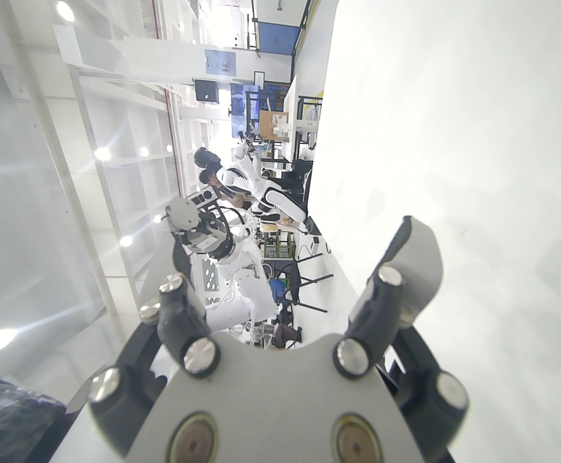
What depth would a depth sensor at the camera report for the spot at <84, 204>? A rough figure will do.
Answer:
That's 2.7 m.
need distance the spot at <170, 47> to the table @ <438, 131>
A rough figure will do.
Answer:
~4.9 m
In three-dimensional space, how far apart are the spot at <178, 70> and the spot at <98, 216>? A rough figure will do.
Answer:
They're about 2.8 m apart.
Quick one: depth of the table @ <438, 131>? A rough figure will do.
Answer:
The table @ <438, 131> sits about 0.2 m away.
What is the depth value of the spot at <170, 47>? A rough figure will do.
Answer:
The camera is 3.4 m from the spot at <170, 47>.
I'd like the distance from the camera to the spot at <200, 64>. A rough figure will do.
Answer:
The depth is 3.5 m.
